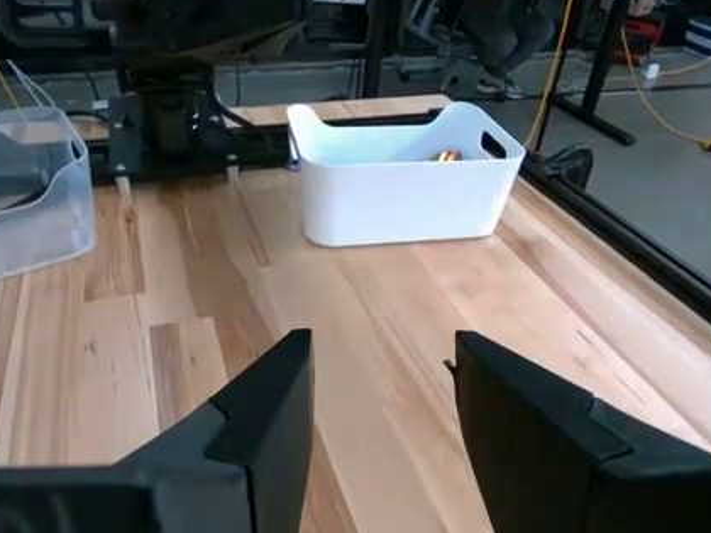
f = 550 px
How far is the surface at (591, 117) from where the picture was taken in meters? 3.142 m.
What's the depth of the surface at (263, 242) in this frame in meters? 0.475 m.
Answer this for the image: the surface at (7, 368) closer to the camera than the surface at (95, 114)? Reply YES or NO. YES.
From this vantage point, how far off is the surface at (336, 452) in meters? 0.311 m.
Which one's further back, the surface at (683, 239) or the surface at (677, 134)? The surface at (677, 134).
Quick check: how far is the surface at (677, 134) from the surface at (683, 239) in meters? 1.279 m.
